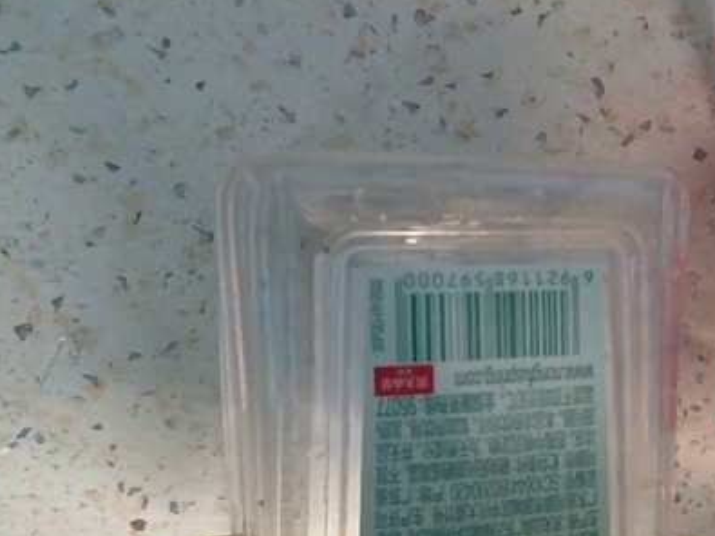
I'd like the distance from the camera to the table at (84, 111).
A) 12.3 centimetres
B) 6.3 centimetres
A
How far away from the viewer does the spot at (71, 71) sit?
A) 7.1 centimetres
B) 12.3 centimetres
B
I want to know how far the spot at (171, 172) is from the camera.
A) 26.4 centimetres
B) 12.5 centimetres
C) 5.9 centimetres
B
